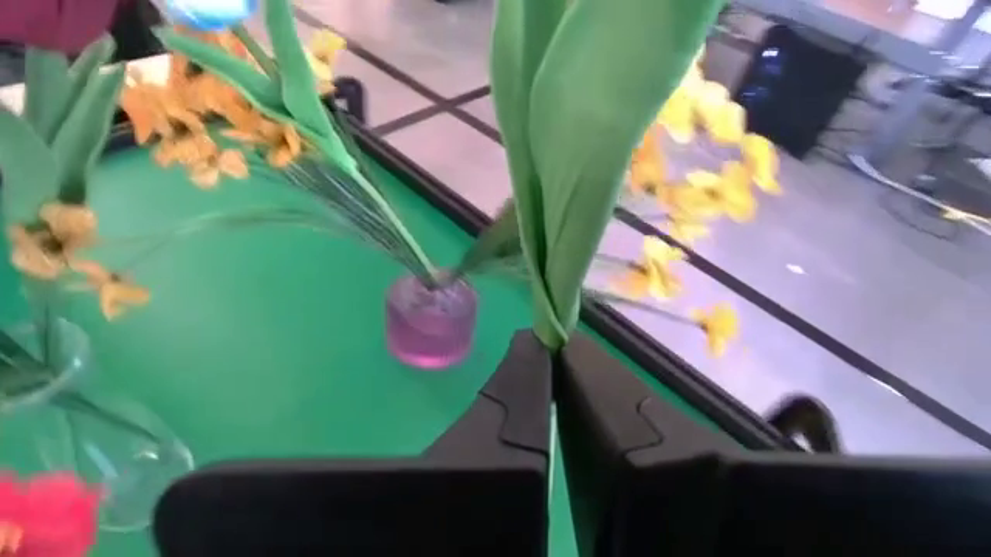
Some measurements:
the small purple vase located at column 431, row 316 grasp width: 7 cm
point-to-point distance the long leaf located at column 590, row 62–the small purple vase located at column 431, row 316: 29 cm
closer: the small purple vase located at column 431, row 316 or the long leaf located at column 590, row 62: The long leaf
